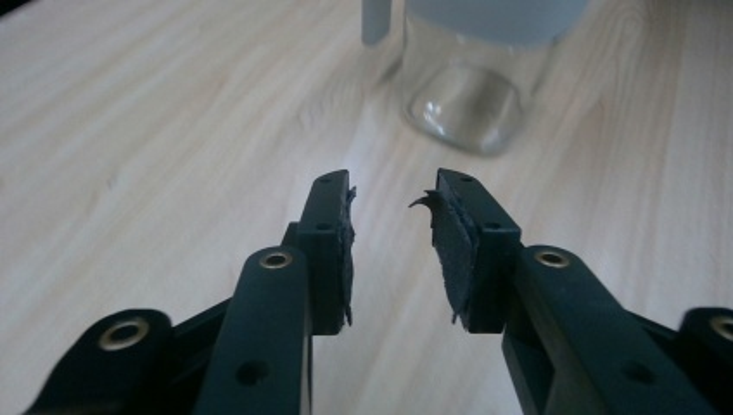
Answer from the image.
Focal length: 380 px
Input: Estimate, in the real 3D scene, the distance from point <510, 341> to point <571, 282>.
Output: Looks like 1.9 cm.
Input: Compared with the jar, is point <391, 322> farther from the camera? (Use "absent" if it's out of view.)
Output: no
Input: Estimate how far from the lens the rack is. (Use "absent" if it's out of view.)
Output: absent
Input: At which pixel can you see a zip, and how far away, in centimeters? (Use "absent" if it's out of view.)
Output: absent
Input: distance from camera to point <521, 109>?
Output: Approximately 23.0 cm.
